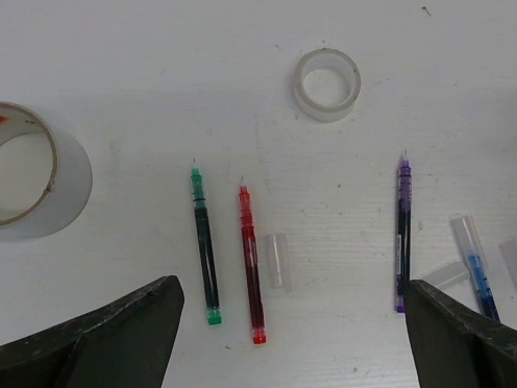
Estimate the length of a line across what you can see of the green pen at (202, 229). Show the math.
Real size ~ 12.4 cm
Edge pixels: (194, 160), (215, 324)
Apparent size = sqrt((215 - 194)**2 + (324 - 160)**2) = 165 px
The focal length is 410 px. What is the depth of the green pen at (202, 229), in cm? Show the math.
Depth = focal length * real size / apparent size = 410 * 12.4 / 165 = 30.8 cm
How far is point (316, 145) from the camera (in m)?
0.315
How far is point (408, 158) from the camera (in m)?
0.318
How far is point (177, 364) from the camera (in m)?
0.294
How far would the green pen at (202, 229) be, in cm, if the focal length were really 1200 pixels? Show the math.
Depth = focal length * real size / apparent size = 1200 * 12.4 / 165 = 90.2 cm
